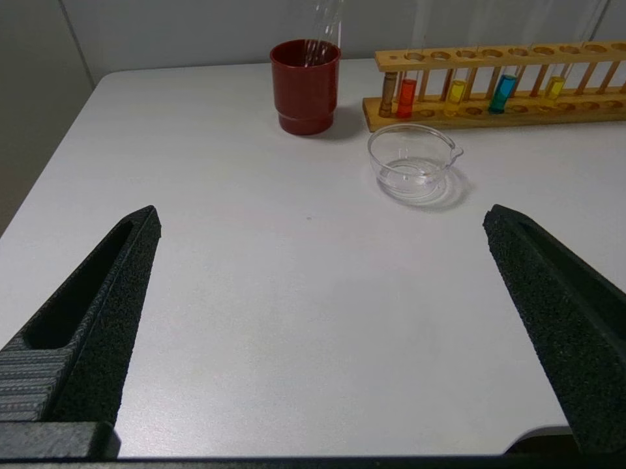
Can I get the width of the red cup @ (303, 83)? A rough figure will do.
I'd put it at 0.07 metres.

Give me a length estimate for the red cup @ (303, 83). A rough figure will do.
Looks like 0.11 metres.

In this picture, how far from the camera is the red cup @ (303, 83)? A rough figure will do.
0.47 metres.

